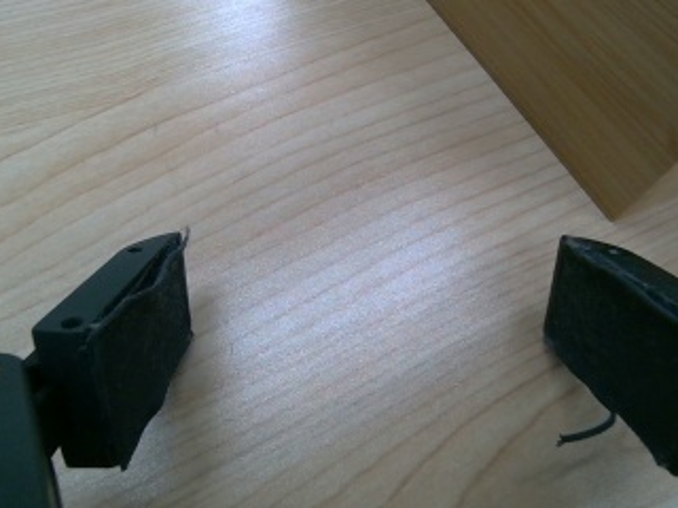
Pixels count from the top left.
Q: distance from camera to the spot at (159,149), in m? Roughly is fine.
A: 0.12 meters
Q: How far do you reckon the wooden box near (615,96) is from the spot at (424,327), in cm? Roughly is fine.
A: 7 centimeters
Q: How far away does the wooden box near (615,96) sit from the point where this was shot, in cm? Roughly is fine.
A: 10 centimeters
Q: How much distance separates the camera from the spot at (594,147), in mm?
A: 114 millimeters
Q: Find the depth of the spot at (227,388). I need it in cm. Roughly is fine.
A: 10 centimeters
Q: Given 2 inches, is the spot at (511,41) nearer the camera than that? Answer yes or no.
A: no
